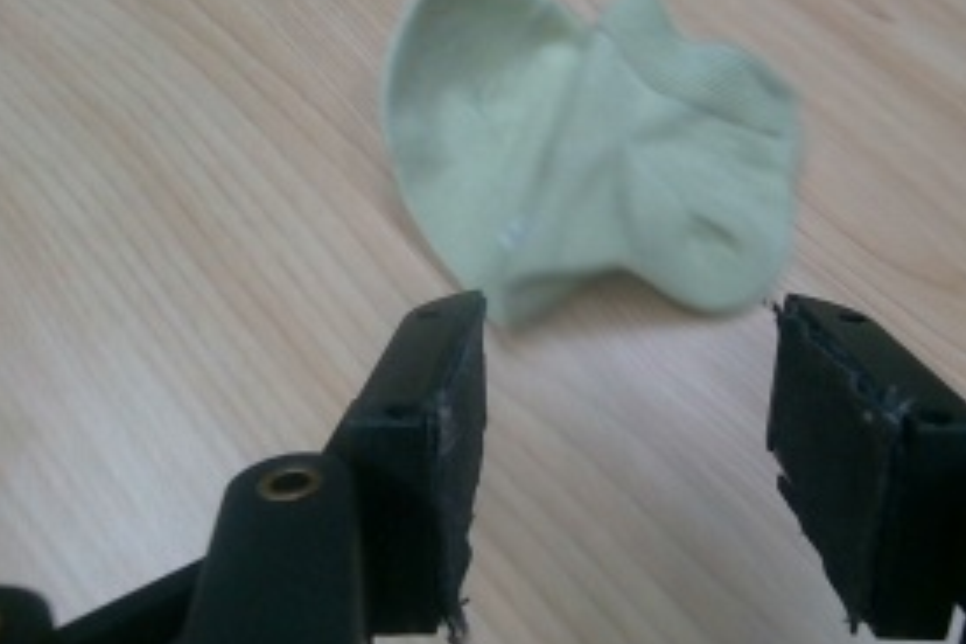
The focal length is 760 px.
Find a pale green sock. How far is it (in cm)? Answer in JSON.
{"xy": [596, 141], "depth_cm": 20.2}
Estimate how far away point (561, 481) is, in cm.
18.1
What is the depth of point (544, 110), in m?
0.22
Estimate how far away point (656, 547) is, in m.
0.17
